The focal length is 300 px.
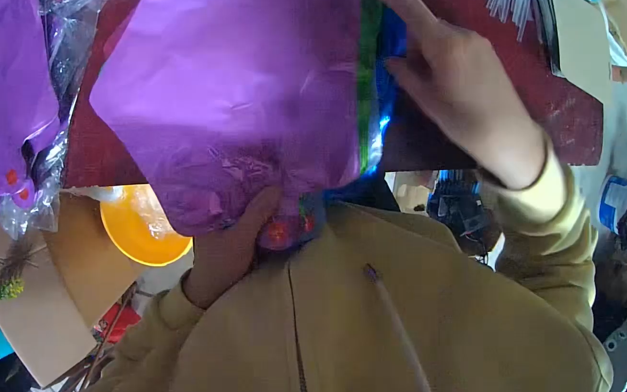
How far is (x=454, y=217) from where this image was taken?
654 millimetres

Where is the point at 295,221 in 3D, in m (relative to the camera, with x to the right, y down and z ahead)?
(-0.014, 0.021, 0.239)

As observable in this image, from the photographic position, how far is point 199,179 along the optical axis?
0.724ft

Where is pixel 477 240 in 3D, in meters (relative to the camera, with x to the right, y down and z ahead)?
(0.390, 0.105, 0.611)

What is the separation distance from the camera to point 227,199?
0.225 m

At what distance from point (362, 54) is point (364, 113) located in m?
0.048

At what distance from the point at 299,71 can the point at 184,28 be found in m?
0.097

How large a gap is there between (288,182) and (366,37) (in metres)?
0.134

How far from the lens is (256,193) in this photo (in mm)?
228

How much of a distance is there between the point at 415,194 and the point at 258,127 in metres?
0.486

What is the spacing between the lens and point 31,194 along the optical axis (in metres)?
0.185

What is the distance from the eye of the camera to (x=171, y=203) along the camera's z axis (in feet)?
0.716

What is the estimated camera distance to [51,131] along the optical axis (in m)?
0.187

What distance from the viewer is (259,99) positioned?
214 mm

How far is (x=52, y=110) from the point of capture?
0.180 meters

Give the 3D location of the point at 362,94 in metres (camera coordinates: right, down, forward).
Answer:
(0.040, -0.078, 0.218)
